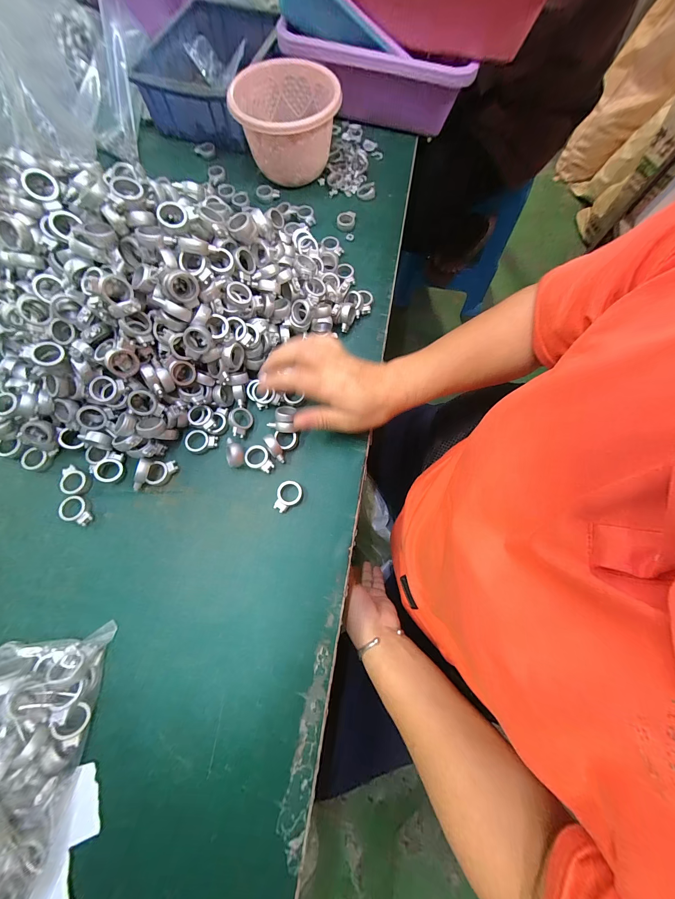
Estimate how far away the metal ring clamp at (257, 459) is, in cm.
32.7
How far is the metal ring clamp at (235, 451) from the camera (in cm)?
32.5
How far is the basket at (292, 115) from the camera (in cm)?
42.5
